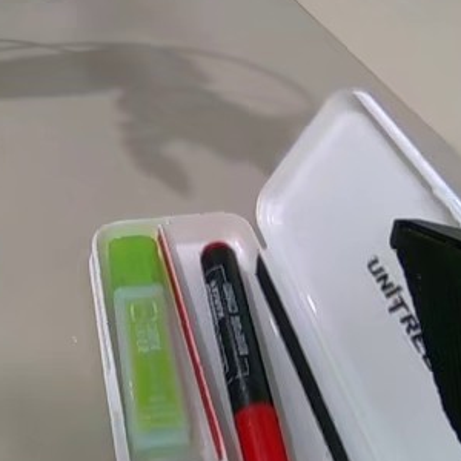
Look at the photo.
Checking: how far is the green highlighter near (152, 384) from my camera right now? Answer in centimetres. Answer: 27.7 cm
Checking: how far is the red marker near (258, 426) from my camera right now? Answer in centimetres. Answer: 25.6 cm
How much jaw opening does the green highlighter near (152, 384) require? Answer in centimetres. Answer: 2.6 cm
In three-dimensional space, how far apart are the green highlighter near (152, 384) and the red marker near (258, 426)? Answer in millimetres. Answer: 51 mm
